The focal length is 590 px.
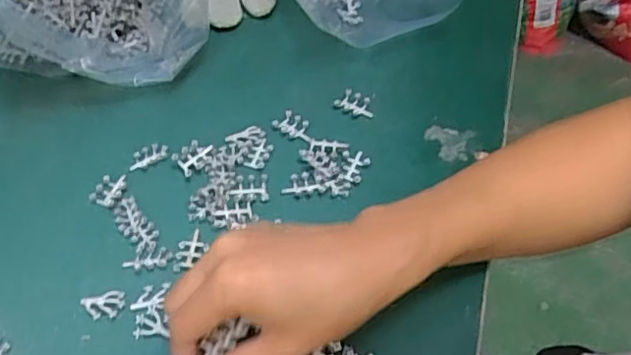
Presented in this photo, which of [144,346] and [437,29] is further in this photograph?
[437,29]

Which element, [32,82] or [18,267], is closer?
[18,267]

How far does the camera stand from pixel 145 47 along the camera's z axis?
0.455 metres

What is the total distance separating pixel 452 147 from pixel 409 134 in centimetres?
3.1

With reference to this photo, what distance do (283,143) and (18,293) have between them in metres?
0.197

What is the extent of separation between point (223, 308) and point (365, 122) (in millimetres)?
211

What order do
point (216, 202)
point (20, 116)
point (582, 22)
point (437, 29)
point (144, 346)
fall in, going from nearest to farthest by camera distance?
point (144, 346)
point (216, 202)
point (20, 116)
point (437, 29)
point (582, 22)

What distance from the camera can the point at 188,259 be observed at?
1.144 ft

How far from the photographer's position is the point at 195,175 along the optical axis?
39.5 centimetres

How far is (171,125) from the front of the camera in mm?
413

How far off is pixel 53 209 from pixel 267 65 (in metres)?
0.197

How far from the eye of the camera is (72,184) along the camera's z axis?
389mm

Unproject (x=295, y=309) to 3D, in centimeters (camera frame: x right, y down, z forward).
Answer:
(-1.0, 6.0, 26.8)

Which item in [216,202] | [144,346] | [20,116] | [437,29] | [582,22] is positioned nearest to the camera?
[144,346]

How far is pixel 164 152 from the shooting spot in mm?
404

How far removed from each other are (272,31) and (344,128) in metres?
0.130

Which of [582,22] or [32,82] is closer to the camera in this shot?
[32,82]

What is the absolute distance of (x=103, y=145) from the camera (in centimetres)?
40.9

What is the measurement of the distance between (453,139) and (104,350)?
270 millimetres

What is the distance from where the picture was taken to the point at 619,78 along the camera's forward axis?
1643 mm

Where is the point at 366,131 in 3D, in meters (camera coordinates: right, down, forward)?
(0.035, -0.033, 0.427)

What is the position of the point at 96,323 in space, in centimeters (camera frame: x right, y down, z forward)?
(-12.4, 8.3, 32.5)

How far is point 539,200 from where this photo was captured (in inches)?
13.15
